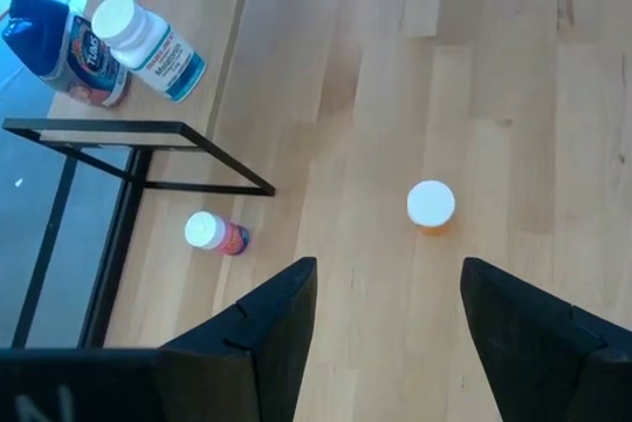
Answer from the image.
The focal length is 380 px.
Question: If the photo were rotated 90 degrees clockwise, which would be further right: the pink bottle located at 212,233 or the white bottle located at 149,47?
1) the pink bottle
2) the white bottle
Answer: 2)

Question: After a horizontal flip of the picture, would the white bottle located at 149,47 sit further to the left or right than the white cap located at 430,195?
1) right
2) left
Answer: 1)

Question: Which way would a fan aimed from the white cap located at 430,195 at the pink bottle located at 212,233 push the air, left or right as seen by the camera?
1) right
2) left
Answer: 2)

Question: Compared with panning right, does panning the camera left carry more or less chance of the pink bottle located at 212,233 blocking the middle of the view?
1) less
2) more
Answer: 2)

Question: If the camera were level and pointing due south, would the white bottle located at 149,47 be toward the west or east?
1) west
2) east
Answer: 2)

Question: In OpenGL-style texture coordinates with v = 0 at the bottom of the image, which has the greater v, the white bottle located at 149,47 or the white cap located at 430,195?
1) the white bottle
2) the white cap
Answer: 1)

